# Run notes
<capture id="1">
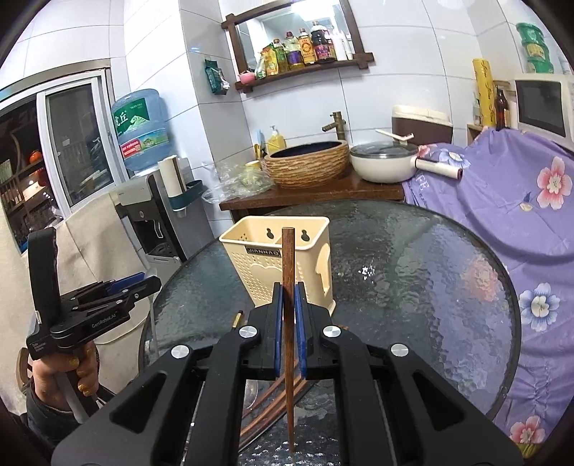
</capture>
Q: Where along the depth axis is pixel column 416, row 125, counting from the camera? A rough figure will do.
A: It's about 74 centimetres away.
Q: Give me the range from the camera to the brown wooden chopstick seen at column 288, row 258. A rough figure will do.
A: The brown wooden chopstick seen at column 288, row 258 sits about 12 centimetres away.
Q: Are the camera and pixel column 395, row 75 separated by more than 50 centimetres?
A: yes
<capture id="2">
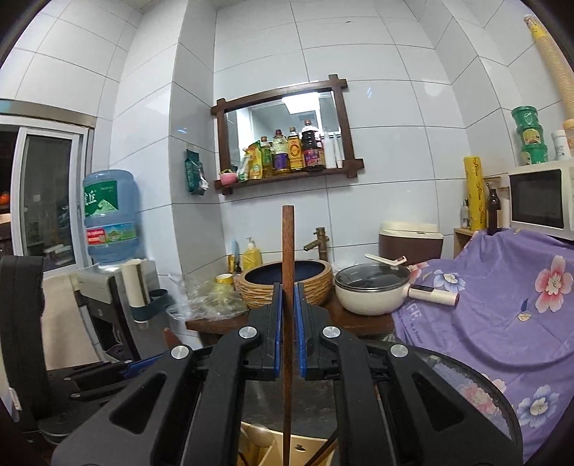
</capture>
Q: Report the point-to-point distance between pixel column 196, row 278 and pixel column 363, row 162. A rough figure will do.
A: Looks like 96 centimetres.
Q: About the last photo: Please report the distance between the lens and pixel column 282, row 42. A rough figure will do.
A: 102 centimetres from the camera.
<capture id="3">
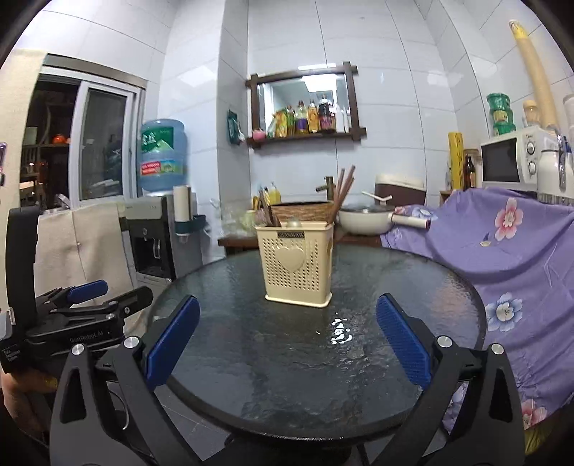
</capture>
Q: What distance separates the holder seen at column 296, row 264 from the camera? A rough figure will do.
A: It's about 41 centimetres away.
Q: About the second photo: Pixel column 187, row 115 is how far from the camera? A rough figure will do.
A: Maybe 91 centimetres.
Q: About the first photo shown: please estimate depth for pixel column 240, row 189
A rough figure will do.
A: I'd estimate 101 centimetres.
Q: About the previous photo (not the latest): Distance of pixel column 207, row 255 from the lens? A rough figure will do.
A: Approximately 104 centimetres.
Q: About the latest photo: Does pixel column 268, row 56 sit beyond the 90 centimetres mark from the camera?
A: yes
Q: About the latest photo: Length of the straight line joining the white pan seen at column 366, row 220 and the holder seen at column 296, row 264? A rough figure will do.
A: Best guess: 62 centimetres.
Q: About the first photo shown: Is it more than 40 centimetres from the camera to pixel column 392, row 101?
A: yes
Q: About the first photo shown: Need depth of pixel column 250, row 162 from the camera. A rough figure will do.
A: Somewhere near 123 centimetres.
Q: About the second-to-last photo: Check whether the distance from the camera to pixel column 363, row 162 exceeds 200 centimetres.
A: no
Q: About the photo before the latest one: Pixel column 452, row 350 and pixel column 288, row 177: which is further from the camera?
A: Pixel column 288, row 177, it's more distant.
